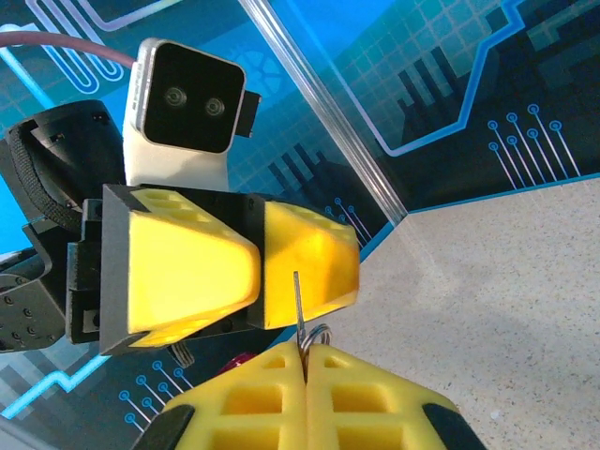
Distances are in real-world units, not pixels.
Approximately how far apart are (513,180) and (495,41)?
0.846ft

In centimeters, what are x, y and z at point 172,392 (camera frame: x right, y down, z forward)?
(-24.8, 31.3, 69.8)

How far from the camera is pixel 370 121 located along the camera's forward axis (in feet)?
2.852

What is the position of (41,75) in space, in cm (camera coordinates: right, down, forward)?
(-46.9, -27.7, 65.6)

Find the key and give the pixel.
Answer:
(297, 305)

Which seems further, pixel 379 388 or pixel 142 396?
pixel 142 396

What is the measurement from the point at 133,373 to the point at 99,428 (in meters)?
0.101

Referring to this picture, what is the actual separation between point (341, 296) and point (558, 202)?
579 millimetres

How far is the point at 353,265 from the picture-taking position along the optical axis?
12.3 centimetres

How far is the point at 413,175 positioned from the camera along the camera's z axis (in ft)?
2.883

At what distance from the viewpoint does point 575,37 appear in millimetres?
500

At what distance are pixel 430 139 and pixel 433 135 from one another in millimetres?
14

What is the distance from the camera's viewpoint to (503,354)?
1.267 ft

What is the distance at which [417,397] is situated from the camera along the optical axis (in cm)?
6.5

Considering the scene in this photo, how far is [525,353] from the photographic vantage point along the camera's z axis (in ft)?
1.218

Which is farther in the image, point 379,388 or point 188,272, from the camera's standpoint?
point 188,272

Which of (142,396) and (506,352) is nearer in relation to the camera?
(506,352)

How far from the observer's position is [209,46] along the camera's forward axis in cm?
80.5
